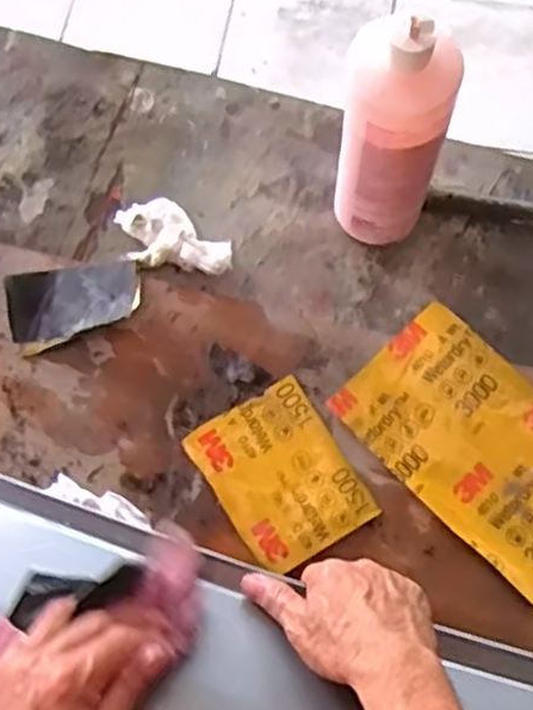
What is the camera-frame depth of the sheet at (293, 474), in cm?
68.3
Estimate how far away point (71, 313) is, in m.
0.72
